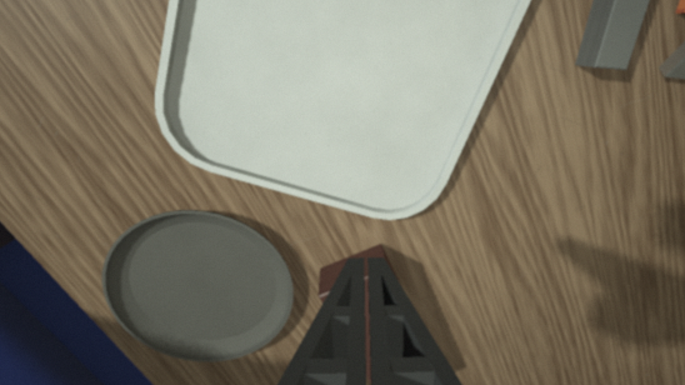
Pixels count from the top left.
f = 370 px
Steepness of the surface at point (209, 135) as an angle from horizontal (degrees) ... 0°
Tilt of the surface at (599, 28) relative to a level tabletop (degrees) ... 89°
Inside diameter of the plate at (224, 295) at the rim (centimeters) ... 14.6 centimetres
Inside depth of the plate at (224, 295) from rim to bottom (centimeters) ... 1.0 centimetres
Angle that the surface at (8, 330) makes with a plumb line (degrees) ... 0°
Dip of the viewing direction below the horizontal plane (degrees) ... 66°
